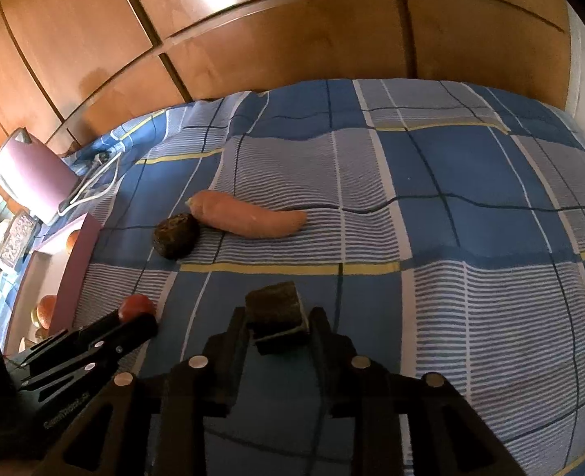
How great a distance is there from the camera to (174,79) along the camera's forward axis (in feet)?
1.144

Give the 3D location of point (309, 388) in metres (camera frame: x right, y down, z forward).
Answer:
(0.009, 0.076, 0.111)

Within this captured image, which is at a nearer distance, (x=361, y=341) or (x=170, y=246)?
(x=361, y=341)

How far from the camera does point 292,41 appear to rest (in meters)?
0.291

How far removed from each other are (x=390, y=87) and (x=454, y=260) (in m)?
0.268

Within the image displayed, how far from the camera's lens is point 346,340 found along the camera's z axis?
9.3 centimetres

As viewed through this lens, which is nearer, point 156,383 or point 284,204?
point 156,383

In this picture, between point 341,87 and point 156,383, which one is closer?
point 156,383

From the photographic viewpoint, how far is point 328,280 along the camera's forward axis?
0.148 meters

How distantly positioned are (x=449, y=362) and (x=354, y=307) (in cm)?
6.2

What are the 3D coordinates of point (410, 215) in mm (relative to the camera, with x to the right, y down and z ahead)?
(77, -15, 149)

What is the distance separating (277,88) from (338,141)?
19.5 cm

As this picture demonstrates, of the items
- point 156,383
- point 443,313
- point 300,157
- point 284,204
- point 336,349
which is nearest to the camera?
point 156,383

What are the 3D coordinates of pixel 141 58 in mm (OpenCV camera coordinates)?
(-264, -330, 304)

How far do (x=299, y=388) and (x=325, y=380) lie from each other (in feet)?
0.168

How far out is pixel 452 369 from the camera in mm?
92

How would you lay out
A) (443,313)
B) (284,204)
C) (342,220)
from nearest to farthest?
(443,313), (342,220), (284,204)

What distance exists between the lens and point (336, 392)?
0.219ft

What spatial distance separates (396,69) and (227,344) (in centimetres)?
41.8

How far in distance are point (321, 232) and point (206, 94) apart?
1.203 ft

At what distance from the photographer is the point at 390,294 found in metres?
0.128

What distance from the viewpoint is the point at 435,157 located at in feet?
0.573

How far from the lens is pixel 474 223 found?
0.135m
